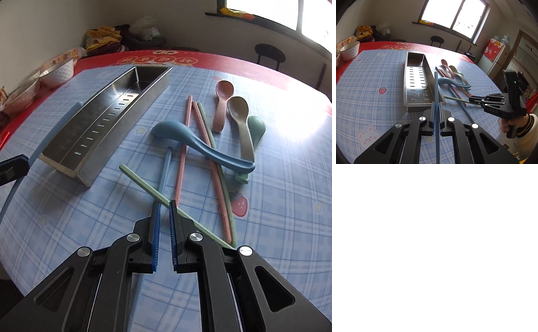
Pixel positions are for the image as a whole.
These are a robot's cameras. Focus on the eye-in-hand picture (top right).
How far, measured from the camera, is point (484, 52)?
1660mm

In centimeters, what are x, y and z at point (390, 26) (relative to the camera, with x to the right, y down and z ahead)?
(-74.0, -91.9, 81.7)

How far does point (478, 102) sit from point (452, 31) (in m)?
1.646

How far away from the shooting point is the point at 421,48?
0.532 meters

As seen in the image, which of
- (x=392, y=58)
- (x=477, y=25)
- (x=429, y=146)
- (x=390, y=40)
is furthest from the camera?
(x=477, y=25)

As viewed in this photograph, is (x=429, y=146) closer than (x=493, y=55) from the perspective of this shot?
Yes

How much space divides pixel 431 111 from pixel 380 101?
15.3 cm

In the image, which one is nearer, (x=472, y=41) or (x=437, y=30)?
(x=437, y=30)

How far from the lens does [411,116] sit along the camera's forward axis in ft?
0.544

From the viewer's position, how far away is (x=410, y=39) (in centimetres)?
112.6

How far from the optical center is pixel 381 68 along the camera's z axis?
246 mm

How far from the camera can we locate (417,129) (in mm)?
61

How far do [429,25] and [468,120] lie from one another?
139.8 cm

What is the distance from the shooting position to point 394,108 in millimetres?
164

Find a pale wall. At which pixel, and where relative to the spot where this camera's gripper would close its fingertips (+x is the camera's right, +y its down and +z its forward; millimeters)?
[401,29], offset (-558, -920, 806)

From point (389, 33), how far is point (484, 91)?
122.9 cm

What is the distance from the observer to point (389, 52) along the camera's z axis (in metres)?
0.351

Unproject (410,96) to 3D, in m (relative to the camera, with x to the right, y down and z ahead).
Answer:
(-0.073, 0.034, 0.208)
